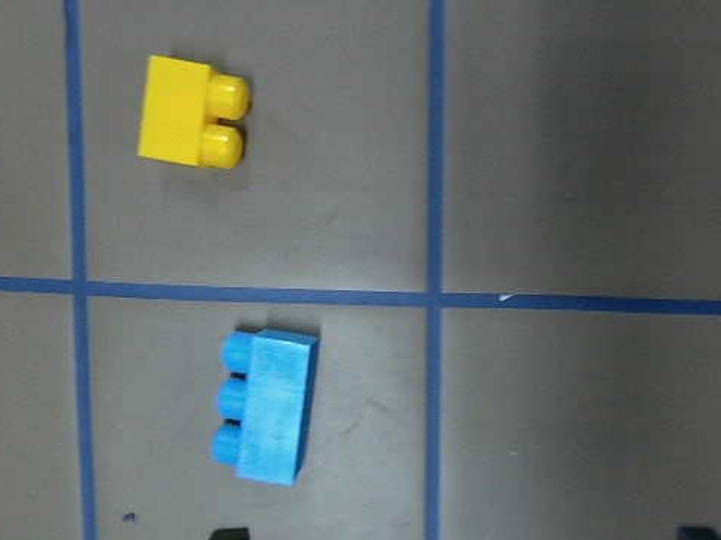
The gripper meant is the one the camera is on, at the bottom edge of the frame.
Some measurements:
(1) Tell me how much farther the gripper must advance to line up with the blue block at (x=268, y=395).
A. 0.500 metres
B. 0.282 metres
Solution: B
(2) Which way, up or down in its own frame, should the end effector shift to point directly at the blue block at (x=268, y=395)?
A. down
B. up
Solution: A
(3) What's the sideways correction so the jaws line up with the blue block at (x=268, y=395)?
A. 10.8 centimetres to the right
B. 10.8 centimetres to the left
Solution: B
